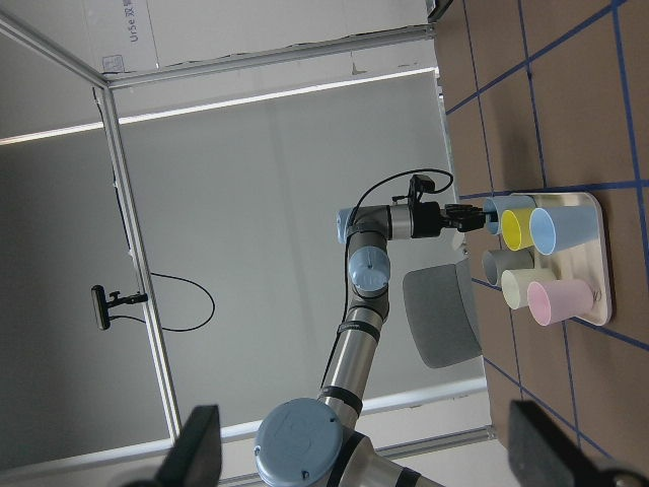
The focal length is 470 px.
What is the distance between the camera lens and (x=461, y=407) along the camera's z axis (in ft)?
8.37

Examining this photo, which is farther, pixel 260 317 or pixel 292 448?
pixel 260 317

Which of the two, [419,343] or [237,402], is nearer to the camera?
[419,343]

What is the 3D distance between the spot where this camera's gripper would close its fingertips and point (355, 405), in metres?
0.66

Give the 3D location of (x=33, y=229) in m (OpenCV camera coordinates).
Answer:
(-1.518, -0.072, 2.440)

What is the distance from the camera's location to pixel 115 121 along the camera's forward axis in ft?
4.21

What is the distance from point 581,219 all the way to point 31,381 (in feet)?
8.98

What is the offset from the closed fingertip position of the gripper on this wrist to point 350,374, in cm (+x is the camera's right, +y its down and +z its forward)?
(2.9, 16.9, 65.5)

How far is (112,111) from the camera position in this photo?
1.28m

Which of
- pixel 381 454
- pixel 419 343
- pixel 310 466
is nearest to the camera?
pixel 310 466

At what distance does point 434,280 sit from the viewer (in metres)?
2.06

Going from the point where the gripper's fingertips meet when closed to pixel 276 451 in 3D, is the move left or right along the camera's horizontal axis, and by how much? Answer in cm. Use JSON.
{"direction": "left", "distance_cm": 7.3}

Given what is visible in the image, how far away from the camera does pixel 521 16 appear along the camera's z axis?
2.786 ft

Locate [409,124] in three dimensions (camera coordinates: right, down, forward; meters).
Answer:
(0.441, -0.638, 2.523)

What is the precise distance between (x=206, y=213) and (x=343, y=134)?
2.755 feet

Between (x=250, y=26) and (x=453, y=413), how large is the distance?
232.1cm

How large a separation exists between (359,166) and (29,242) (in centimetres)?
176.6

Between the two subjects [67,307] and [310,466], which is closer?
[310,466]

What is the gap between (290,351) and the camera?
100.50 inches

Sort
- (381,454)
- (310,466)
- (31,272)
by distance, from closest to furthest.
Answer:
(310,466)
(381,454)
(31,272)

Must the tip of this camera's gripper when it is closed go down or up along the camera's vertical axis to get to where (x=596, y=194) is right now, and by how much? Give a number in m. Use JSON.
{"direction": "up", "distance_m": 0.134}

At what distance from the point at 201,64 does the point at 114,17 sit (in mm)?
1520

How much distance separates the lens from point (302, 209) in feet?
8.27

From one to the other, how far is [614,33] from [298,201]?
196.3 cm

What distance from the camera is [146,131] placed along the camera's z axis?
2.47 m

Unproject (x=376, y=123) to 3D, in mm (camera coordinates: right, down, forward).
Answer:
(267, -642, 2516)

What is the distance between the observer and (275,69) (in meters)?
2.48
